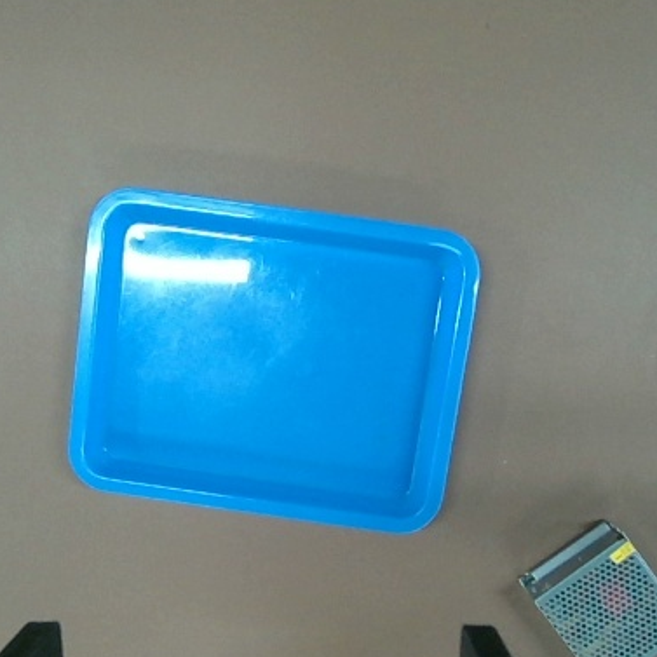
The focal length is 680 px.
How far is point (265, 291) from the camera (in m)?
0.603
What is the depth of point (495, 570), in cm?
63.3
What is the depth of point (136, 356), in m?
0.612
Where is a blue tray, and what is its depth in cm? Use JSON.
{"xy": [272, 354], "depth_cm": 61.0}
